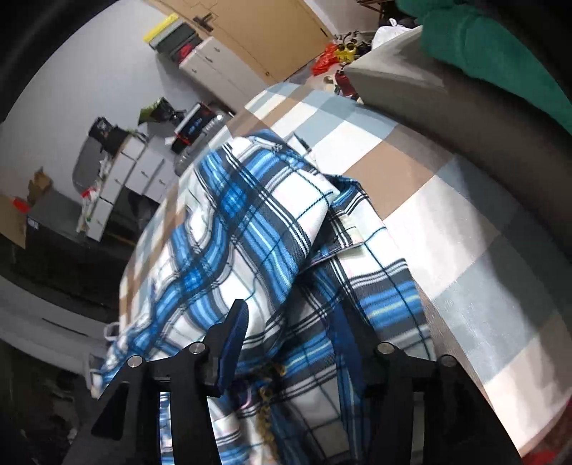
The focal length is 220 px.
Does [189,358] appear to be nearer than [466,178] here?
Yes

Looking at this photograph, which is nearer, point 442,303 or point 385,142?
point 442,303

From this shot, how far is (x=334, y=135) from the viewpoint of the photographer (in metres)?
0.21

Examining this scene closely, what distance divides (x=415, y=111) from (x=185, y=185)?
0.46 m

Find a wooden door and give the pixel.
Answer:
(271, 32)

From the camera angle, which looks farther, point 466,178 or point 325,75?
point 325,75

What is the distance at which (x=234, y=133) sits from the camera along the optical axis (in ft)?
1.24

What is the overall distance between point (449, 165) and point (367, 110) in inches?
4.67

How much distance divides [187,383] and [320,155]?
22.0cm

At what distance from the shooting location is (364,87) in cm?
17.7

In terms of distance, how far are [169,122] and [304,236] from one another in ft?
5.64

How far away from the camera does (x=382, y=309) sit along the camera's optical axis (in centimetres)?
11.8

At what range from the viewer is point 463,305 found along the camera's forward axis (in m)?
0.10

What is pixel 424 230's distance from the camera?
130mm

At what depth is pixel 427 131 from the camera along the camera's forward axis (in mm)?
147

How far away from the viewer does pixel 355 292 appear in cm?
12.8

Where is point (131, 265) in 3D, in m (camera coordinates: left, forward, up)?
(0.453, 0.505, -0.050)

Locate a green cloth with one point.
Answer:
(493, 46)

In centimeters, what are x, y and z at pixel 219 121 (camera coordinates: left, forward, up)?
(37.9, 98.5, 66.3)
